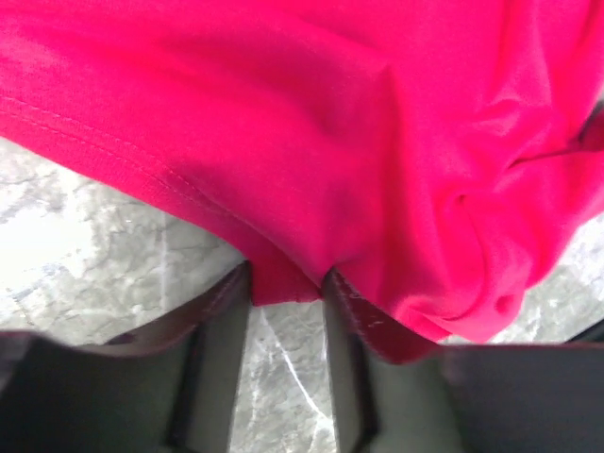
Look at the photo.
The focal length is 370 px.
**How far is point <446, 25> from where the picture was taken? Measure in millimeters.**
139 mm

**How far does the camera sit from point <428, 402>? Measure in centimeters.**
3.6 cm

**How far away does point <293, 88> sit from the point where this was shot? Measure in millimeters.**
123 mm

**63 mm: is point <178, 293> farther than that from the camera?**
yes

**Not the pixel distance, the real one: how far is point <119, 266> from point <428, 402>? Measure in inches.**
4.9 in

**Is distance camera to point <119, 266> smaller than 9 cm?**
no

